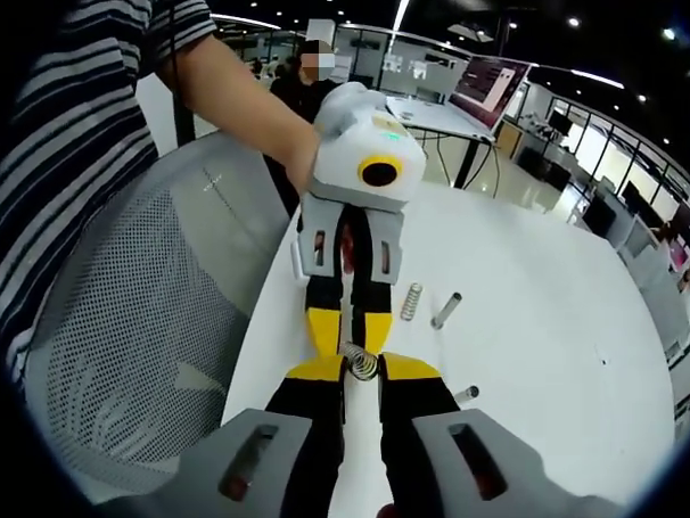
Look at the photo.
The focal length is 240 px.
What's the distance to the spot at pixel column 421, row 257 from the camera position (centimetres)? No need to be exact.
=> The camera is 35 centimetres from the spot at pixel column 421, row 257.
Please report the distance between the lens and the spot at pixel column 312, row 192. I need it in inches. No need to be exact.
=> About 7 inches from the camera.
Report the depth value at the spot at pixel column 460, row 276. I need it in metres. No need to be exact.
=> The camera is 0.33 metres from the spot at pixel column 460, row 276.
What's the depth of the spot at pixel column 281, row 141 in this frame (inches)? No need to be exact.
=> Close to 8 inches.
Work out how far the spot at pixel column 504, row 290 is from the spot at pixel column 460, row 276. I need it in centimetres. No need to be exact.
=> Straight line: 8 centimetres.
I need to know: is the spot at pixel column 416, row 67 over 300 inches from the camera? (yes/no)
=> no
